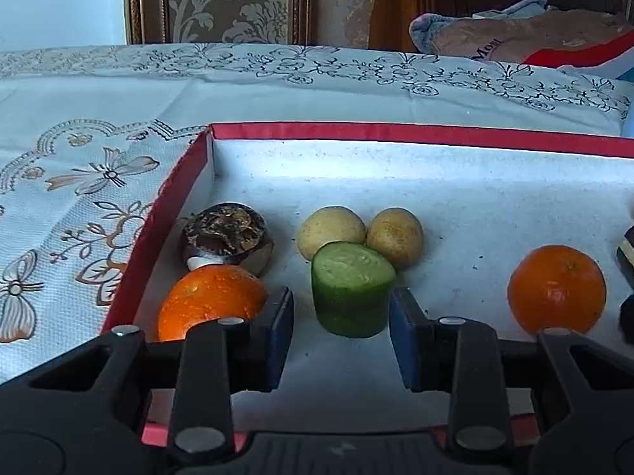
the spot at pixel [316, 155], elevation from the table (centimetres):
1.7
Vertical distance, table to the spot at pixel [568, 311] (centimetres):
2.6
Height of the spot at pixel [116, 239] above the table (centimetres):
0.0
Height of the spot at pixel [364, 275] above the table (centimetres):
3.0
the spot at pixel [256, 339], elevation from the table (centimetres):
6.5
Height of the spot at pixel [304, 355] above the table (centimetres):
0.0
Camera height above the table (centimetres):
15.3
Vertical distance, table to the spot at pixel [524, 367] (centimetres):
7.4
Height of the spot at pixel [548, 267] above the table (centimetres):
3.5
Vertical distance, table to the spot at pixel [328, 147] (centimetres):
2.2
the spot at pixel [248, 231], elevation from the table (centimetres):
2.5
